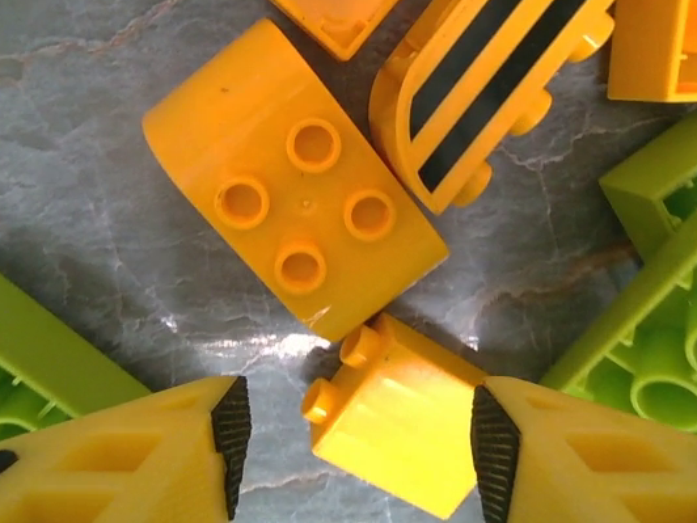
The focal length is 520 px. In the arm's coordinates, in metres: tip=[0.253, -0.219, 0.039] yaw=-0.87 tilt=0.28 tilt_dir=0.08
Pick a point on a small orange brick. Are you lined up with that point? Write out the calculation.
Small orange brick: at (393, 420)
Going straight down, the gripper lands at: (348, 355)
Offset right in the image ≈ 0.009 m
Offset up in the image ≈ -0.016 m
Image right, in the arm's axes = (cos(yaw), sin(yaw)) = (cos(-0.87), sin(-0.87)) = (0.645, -0.764)
Image up, in the arm's axes = (-sin(yaw), cos(yaw)) = (0.764, 0.645)
Move = offset right × image right + offset up × image up = 0.009 × (0.645, -0.764) + (-0.016) × (0.764, 0.645) = (-0.006, -0.017) m
Target = tip + move = (0.253, -0.219) + (-0.006, -0.017) = (0.247, -0.236) m
Distance to move = √((-0.006)² + (-0.017)²) = 0.018 m
Lined up (within 0.02 m)? 0.018 < 0.02, so yes
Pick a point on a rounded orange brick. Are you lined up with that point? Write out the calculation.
Rounded orange brick: at (288, 215)
Going straight down, the gripper lands at: (348, 355)
Offset right in the image ≈ -0.011 m
Offset up in the image ≈ 0.033 m
Image right, in the arm's axes = (cos(yaw), sin(yaw)) = (cos(-0.87), sin(-0.87)) = (0.645, -0.764)
Image up, in the arm's axes = (-sin(yaw), cos(yaw)) = (0.764, 0.645)
Move = offset right × image right + offset up × image up = -0.011 × (0.645, -0.764) + 0.033 × (0.764, 0.645) = (0.018, 0.030) m
Target = tip + move = (0.253, -0.219) + (0.018, 0.030) = (0.271, -0.189) m
Distance to move = √(0.018² + 0.030²) = 0.035 m
Lined up (within 0.02 m)? 0.035 ≥ 0.02, so no
